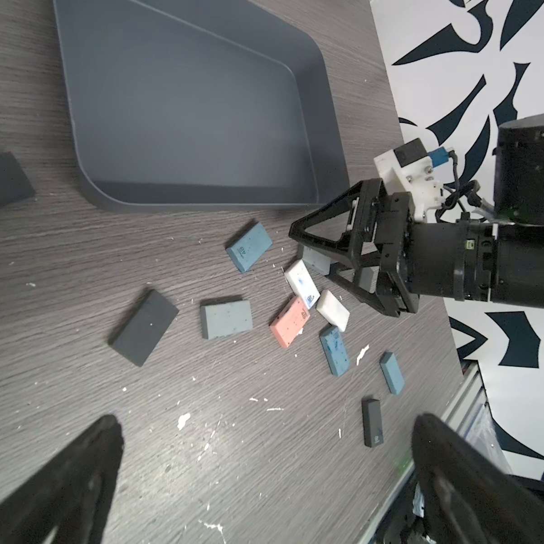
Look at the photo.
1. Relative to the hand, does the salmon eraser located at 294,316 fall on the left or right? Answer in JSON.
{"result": "right"}
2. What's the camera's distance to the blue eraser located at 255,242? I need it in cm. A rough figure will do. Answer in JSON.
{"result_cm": 29}
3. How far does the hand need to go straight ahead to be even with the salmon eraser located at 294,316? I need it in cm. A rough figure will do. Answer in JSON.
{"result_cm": 19}
